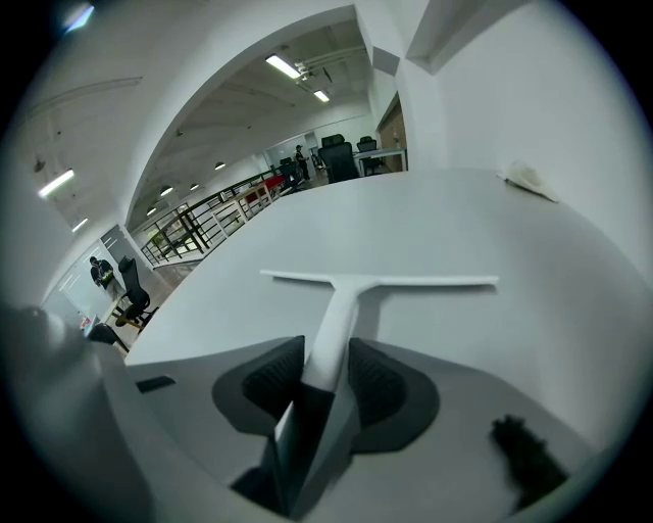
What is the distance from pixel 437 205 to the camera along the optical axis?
0.246m

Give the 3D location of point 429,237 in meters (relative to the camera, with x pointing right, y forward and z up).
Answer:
(0.131, 0.182, 0.033)

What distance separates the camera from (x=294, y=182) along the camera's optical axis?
4258mm

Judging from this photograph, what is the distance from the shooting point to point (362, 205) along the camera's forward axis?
1.071 ft

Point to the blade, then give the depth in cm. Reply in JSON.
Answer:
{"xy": [381, 279], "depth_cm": 13.2}

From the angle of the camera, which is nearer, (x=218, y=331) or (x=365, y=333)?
(x=365, y=333)

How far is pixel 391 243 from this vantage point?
0.635ft

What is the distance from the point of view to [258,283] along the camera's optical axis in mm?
204

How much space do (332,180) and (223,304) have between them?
88.51 inches

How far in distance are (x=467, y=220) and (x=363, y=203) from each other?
21.4cm

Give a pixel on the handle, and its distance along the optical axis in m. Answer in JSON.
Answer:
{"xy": [335, 332], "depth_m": 0.099}

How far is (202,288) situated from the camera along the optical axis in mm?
243

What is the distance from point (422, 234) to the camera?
0.623ft

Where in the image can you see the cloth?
(531,176)

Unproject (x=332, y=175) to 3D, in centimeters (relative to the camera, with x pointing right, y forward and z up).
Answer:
(3.5, 204.3, 125.9)

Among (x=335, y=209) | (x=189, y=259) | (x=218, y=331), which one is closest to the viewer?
(x=218, y=331)

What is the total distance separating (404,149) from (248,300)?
2728 mm

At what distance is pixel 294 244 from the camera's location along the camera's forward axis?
0.267 metres

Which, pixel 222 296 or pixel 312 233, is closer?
pixel 222 296

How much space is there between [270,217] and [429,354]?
508mm
